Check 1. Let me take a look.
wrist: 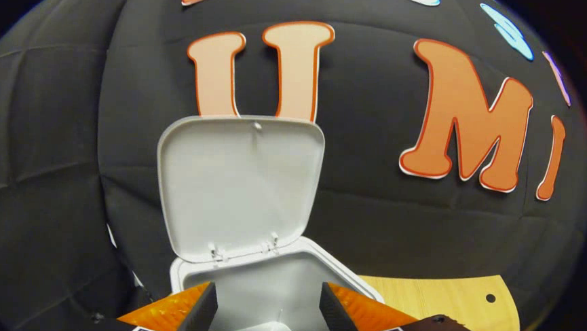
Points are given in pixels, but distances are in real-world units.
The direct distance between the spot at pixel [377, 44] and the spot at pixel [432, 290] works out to 768 mm.
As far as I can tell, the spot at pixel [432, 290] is 458 mm from the camera.
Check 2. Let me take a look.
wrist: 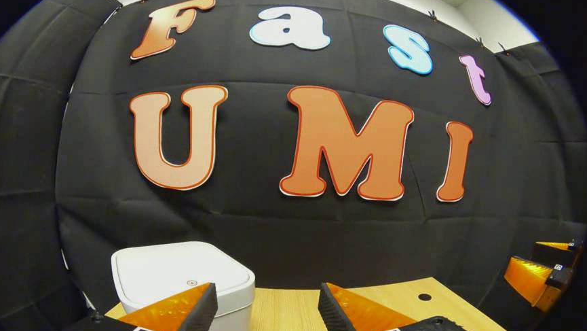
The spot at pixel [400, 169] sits 585 mm from the camera.
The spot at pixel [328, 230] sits 583 mm from the camera.
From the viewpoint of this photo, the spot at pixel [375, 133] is 577 mm away.
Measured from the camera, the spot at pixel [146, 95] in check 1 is 454 mm away.
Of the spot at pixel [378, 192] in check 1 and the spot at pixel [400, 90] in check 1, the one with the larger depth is the spot at pixel [378, 192] in check 1.
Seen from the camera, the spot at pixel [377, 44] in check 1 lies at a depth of 355 mm.
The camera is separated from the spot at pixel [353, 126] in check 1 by 411 mm.
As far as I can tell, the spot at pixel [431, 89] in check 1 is 352 mm from the camera.
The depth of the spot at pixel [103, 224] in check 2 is 479 mm.
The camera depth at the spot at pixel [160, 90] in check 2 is 529 mm.
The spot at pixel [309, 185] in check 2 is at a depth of 567 mm.
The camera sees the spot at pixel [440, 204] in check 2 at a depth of 606 mm.
